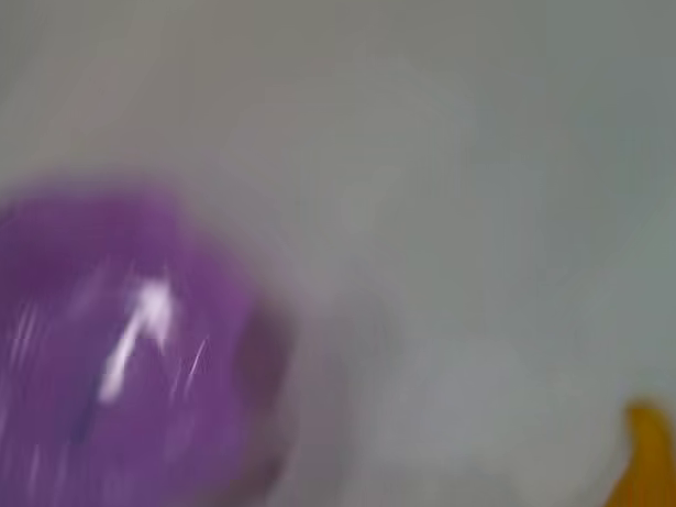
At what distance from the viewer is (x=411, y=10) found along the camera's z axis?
44.3 centimetres

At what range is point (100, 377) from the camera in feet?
1.244

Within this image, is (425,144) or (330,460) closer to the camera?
(330,460)

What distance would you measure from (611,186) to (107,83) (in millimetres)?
348

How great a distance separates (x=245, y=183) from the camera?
0.416 m

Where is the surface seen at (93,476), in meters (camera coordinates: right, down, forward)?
(-0.128, 0.117, 0.354)

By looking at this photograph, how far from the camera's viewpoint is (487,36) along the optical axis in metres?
0.417

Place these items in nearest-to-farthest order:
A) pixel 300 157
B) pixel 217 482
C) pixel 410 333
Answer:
pixel 217 482 < pixel 410 333 < pixel 300 157

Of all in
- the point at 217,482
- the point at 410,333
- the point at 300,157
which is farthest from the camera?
the point at 300,157

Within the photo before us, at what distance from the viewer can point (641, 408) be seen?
30.1cm

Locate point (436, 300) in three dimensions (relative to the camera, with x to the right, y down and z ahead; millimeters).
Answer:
(52, 25, 350)

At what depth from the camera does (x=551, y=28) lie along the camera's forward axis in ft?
1.336

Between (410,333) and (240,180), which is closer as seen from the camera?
(410,333)

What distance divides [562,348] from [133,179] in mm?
286

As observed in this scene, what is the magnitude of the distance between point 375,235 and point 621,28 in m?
0.191

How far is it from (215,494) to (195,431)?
0.065 metres

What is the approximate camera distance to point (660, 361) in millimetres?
307

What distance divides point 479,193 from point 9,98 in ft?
1.188

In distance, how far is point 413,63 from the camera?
1.389 ft

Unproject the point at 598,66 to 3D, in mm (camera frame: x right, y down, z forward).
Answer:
(150, -108, 386)

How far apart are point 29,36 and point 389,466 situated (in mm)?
439

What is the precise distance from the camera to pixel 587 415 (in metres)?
0.306

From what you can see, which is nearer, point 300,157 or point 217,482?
point 217,482
